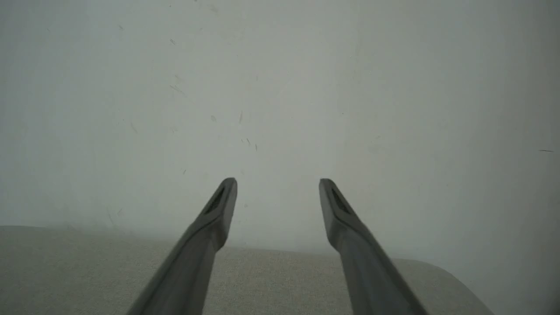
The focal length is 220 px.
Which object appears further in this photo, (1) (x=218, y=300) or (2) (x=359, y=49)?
(2) (x=359, y=49)

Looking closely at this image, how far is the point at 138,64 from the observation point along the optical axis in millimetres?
467

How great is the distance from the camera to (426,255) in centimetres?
54.2

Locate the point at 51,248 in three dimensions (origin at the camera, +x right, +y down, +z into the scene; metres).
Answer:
(-0.449, 0.180, 0.404)

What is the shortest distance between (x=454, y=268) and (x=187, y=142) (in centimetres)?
74.9

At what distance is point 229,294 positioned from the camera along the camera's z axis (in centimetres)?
32.5

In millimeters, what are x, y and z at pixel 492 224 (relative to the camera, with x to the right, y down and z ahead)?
(525, 164, 503)

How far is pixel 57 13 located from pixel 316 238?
0.809 metres

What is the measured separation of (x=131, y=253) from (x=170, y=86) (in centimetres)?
35.1

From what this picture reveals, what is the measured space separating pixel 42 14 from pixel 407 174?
0.918 m

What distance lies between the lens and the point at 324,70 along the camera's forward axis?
0.447 metres

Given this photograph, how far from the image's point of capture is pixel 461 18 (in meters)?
0.405

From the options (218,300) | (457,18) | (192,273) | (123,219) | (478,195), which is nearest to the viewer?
(192,273)

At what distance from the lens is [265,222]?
0.559 meters

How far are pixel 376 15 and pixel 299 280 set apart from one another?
518mm

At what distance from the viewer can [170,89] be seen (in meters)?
0.476

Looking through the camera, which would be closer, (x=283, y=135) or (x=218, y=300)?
(x=218, y=300)

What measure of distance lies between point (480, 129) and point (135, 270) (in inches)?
29.01

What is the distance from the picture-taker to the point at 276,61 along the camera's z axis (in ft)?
1.474

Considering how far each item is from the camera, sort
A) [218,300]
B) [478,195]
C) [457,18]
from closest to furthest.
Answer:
[218,300] < [457,18] < [478,195]

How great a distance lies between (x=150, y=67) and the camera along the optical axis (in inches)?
18.40

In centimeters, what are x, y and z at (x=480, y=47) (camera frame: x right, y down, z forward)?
(40.9, -22.2, 41.4)
